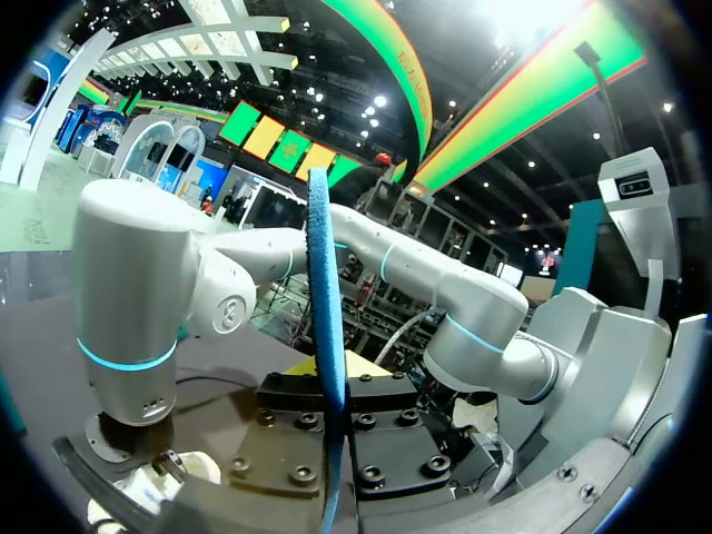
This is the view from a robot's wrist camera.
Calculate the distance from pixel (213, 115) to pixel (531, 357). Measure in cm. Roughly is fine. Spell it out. Eight hundred forty-two centimetres.
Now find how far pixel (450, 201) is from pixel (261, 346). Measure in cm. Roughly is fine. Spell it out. Seven hundred twenty-eight centimetres.
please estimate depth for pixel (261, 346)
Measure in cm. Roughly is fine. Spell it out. Eighty-eight centimetres.
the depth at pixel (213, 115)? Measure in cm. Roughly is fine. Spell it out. Five hundred thirty-nine centimetres.
